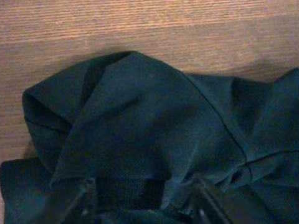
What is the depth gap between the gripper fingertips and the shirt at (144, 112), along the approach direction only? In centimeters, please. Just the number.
5

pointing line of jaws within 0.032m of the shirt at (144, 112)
Yes.

